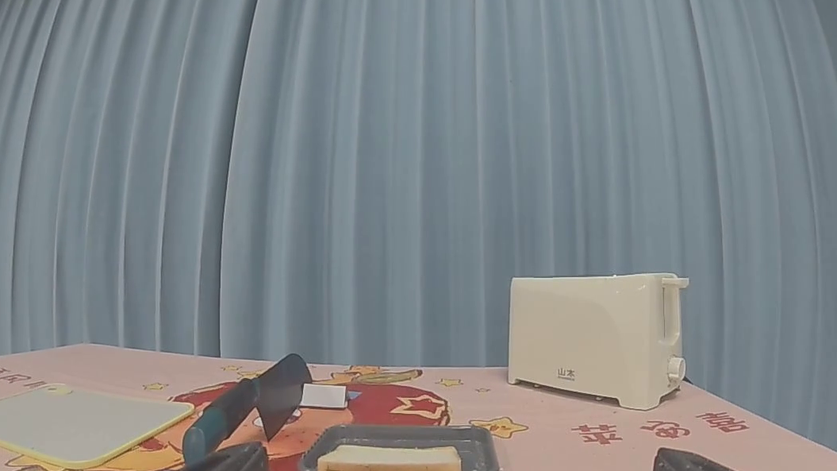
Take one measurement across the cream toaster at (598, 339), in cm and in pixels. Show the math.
True size ≈ 23.1 cm
Endpoints: (509, 336), (681, 342)
Apparent size = √((681 - 509)² + (342 - 336)²) = 172 px
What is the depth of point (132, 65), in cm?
126.5
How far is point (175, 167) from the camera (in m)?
1.215
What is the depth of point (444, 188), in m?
1.217
